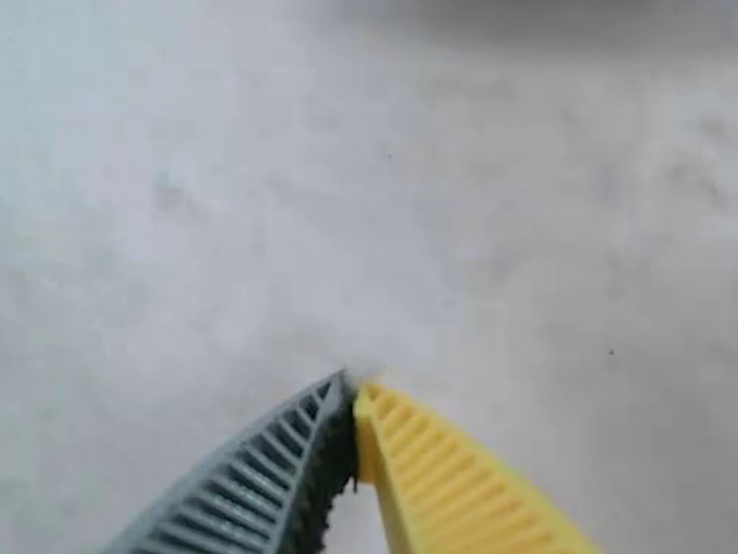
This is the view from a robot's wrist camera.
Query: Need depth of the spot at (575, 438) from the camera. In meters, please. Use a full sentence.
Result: The spot at (575, 438) sits 0.147 m from the camera.
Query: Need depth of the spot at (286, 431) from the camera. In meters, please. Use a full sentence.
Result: The spot at (286, 431) sits 0.111 m from the camera.
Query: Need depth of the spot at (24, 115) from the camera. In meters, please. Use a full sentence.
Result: The spot at (24, 115) sits 0.201 m from the camera.
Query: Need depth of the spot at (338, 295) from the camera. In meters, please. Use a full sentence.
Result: The spot at (338, 295) sits 0.167 m from the camera.
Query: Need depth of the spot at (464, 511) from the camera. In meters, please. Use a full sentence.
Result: The spot at (464, 511) sits 0.092 m from the camera.
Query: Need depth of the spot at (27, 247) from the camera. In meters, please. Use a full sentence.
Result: The spot at (27, 247) sits 0.187 m from the camera.
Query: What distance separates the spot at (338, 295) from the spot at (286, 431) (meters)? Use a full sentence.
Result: As the crow flies, the spot at (338, 295) to the spot at (286, 431) is 0.059 m.
